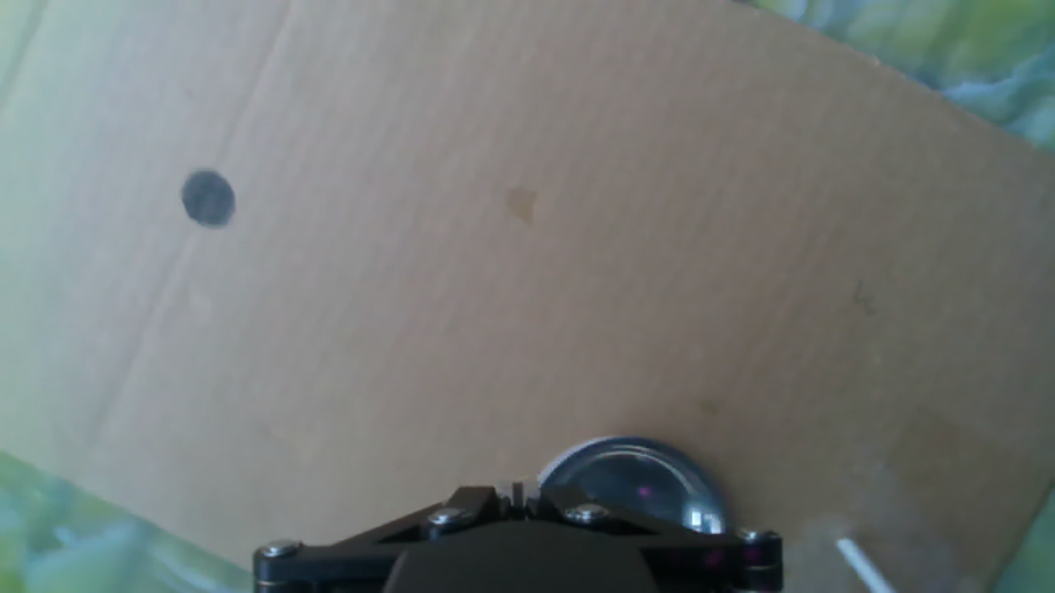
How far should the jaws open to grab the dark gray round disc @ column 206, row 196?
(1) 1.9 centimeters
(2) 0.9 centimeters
1
